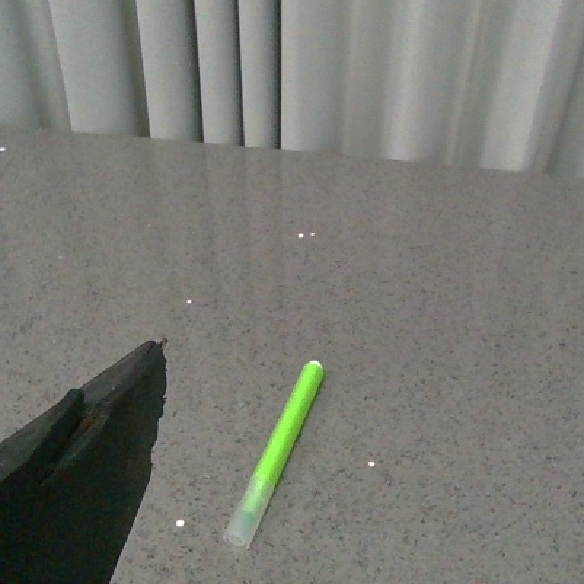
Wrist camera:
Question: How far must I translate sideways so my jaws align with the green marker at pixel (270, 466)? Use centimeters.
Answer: left 5.5

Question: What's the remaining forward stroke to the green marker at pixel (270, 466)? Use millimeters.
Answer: 151

